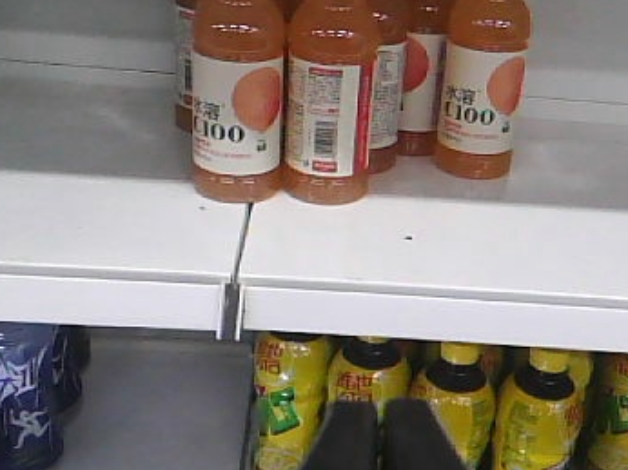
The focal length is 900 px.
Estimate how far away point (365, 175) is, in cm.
66.8
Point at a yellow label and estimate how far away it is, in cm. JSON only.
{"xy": [534, 434], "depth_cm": 68.8}
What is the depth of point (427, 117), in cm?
74.1
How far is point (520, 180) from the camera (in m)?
0.73
